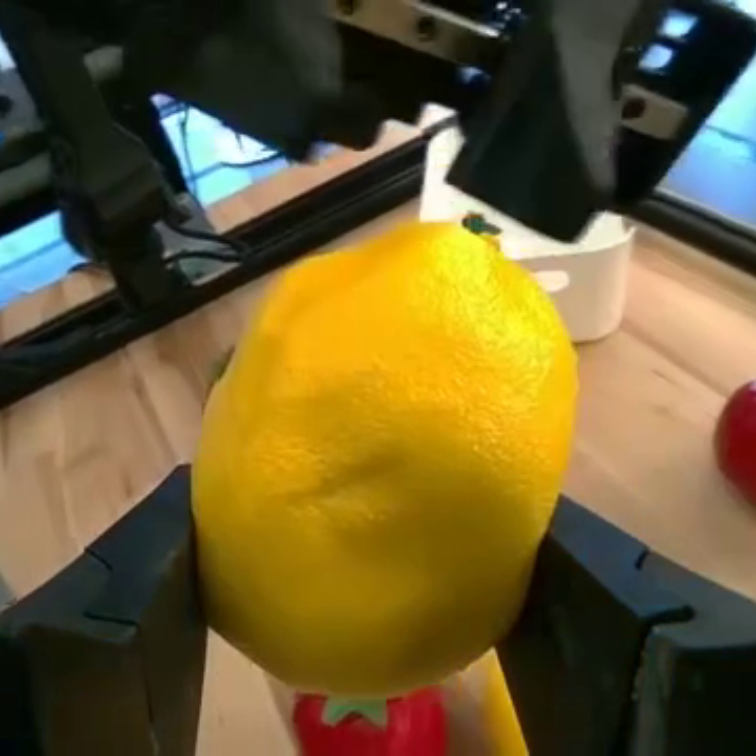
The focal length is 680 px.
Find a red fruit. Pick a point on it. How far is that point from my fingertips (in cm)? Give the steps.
Where the fingertips would meet: pixel (364, 494), depth ≈ 10.9 cm
Red fruit: pixel (358, 727), depth ≈ 26.7 cm
Forward = object depth − fingertip depth = 26.7 − 10.9 = 15.8 cm
Right of the fingertips ≈ 1.3 cm
Down from the fingertips ≈ 11.9 cm
Straight-line distance = √(forward² + right² + down²) = √(15.8² + 1.3² + 11.9²) = 19.8 cm
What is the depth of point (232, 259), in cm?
63.4
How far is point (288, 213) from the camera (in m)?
0.675
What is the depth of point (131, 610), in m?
0.062
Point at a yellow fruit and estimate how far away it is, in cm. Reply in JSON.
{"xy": [385, 448], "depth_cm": 7.4}
